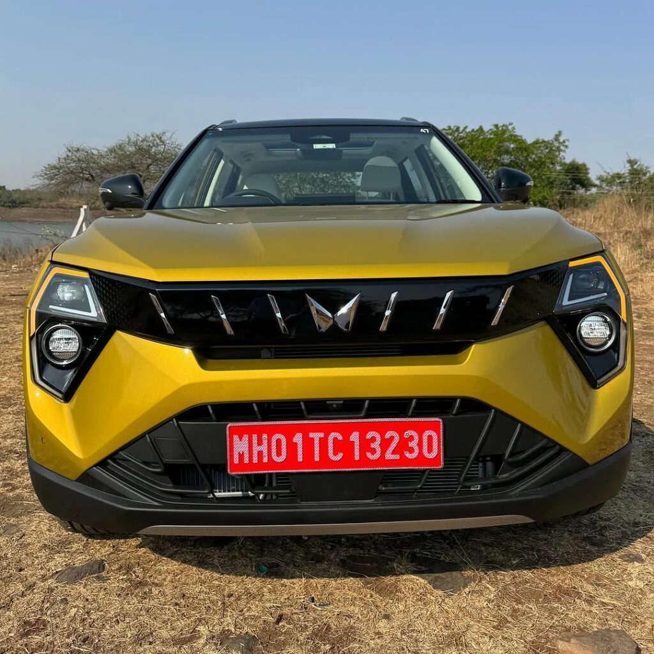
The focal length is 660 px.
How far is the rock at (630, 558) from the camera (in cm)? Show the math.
Endpoints: (620, 557), (644, 558)
Actual span ≈ 7.4 cm
Apparent span = √((644 - 620)² + (558 - 557)²) = 24 px
Distance = focal length · actual span / apparent span = 660 · 7.4 / 24 = 203.5 cm
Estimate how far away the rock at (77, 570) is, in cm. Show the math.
Endpoints: (54, 580), (105, 563)
Actual span ≈ 16.2 cm
Apparent span = √((105 - 54)² + (580 - 563)²) = 54 px
Distance = focal length · actual span / apparent span = 660 · 16.2 / 54 = 198.0 cm
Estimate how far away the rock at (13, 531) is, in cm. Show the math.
Endpoints: (0, 531), (23, 532)
Actual span ≈ 8.1 cm
Apparent span = √((23 - 0)² + (532 - 531)²) = 23 px
Distance = focal length · actual span / apparent span = 660 · 8.1 / 23 = 232.4 cm
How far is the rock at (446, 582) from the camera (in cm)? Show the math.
Endpoints: (416, 576), (476, 576)
Actual span ≈ 17.3 cm
Apparent span = 476 - 416 = 60 px
Distance = focal length · actual span / apparent span = 660 · 17.3 / 60 = 190.3 cm
